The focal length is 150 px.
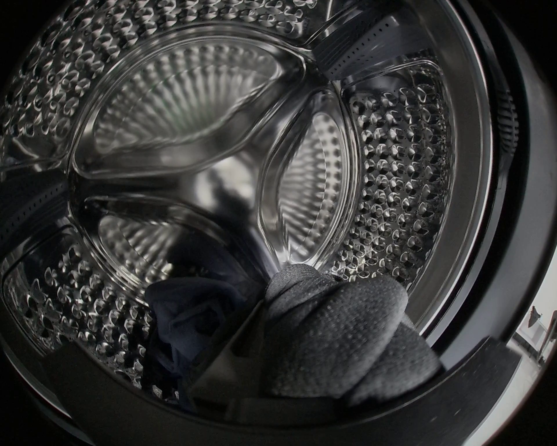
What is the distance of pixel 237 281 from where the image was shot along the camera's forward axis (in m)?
0.23

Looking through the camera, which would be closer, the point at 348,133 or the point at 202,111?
the point at 202,111

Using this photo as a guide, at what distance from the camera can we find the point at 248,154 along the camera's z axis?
177mm

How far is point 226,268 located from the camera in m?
0.23

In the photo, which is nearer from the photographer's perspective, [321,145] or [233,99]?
[233,99]

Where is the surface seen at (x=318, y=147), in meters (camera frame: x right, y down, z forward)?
(0.072, -0.133, 0.247)

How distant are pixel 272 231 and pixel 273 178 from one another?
0.08m

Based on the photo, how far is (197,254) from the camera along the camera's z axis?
0.23 m

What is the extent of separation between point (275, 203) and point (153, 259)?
0.22 meters

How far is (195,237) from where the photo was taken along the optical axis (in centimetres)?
20.6

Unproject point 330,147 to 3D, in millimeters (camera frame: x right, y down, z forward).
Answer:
(100, -141, 260)

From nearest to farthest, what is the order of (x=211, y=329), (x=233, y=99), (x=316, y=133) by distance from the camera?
1. (x=211, y=329)
2. (x=233, y=99)
3. (x=316, y=133)

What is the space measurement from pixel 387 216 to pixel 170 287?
36.5 cm

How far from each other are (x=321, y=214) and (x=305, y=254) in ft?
0.30

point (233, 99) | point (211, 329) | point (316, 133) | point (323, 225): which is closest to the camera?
point (211, 329)

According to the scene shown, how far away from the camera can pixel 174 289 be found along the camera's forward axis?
0.558ft

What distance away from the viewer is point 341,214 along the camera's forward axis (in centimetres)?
30.9

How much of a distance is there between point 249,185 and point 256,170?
0.074ft

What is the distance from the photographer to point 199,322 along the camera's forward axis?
129 millimetres

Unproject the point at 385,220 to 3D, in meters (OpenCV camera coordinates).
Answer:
(0.192, -0.002, 0.234)

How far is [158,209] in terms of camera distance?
16.6cm

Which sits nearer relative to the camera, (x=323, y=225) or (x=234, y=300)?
(x=234, y=300)

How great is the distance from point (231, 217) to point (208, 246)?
0.07m
